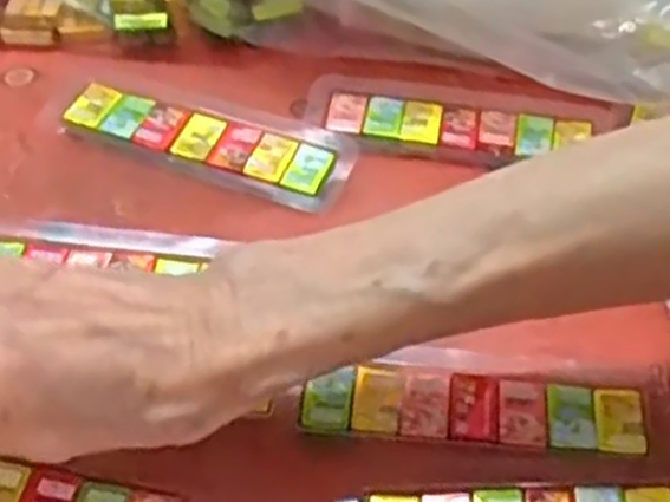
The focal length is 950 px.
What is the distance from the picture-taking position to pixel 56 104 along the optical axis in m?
0.437

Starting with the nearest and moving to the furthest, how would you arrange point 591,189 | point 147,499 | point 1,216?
1. point 591,189
2. point 147,499
3. point 1,216

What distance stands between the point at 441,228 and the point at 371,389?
80 mm

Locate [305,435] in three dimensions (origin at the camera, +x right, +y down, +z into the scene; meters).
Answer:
(-0.010, 0.062, 0.322)

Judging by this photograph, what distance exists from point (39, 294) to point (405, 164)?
188 mm

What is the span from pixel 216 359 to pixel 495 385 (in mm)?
108

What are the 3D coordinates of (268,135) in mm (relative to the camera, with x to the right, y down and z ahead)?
(-29, -50, 413)

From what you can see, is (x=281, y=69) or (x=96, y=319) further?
(x=281, y=69)

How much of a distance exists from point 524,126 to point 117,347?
227mm

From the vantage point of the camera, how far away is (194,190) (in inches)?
15.95

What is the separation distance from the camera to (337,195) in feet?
1.337

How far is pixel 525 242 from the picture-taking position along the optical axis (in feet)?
0.873

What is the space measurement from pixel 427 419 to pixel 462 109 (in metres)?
0.163

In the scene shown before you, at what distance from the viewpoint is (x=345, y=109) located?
0.428 metres

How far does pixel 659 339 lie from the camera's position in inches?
13.71

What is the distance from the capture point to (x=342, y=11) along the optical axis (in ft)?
1.457

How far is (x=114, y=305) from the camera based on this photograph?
27.5 centimetres

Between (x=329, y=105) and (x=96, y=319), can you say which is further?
(x=329, y=105)

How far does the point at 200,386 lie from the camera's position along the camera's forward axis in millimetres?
276

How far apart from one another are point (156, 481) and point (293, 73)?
0.212 meters

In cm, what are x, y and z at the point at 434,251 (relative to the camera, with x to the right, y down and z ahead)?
(2.9, 0.0, 27.5)

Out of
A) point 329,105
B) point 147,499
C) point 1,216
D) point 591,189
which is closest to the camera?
point 591,189

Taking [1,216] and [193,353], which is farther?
[1,216]
